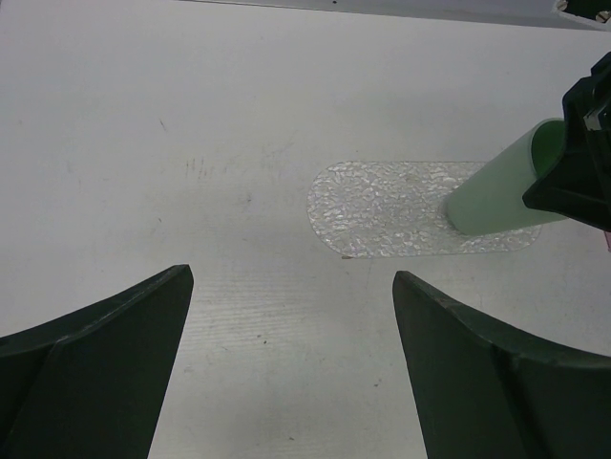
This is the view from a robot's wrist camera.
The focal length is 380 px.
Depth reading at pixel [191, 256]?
15.1 inches.
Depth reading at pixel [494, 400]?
2.7 inches.
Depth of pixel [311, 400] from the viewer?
14.1 inches.
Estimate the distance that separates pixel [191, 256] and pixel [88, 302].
4.1 inches.
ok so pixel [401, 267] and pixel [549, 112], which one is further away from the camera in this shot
Pixel [549, 112].
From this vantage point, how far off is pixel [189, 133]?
16.8 inches.
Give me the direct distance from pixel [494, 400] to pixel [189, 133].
16.6 inches.
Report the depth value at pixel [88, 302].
14.0 inches.
